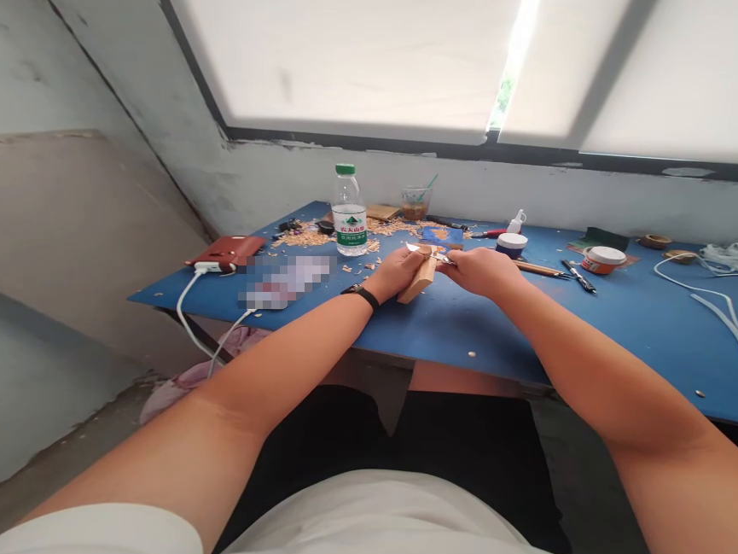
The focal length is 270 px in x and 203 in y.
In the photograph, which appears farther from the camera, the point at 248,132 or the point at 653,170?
the point at 248,132

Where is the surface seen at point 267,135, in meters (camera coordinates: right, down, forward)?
(-0.299, -0.570, 0.871)

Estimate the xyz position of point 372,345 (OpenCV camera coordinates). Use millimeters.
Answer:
(7, 125, 368)

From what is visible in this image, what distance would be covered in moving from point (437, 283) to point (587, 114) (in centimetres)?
61.2

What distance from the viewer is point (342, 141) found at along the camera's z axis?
77.4cm

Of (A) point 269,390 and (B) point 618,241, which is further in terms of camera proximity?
(B) point 618,241

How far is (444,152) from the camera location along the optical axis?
0.679 m

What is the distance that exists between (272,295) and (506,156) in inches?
27.38

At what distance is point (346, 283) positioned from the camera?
0.504m

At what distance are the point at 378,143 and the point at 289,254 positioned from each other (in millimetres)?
475

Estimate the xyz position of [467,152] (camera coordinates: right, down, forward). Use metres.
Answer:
(0.256, -0.431, 0.657)

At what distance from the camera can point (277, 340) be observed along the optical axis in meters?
0.319

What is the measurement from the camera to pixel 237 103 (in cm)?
81.7

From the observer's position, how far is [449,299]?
1.446 ft

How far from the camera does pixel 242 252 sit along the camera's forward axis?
22.80 inches

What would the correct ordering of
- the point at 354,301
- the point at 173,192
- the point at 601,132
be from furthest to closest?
the point at 173,192
the point at 601,132
the point at 354,301

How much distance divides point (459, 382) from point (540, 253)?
16.80 inches

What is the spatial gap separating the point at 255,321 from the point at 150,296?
0.725ft

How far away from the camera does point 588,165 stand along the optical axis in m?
0.576

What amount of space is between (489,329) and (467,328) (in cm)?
3.3

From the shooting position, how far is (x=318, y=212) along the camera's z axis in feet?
2.740

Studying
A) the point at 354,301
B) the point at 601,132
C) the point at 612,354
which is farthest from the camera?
the point at 601,132

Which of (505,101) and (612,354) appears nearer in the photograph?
(612,354)
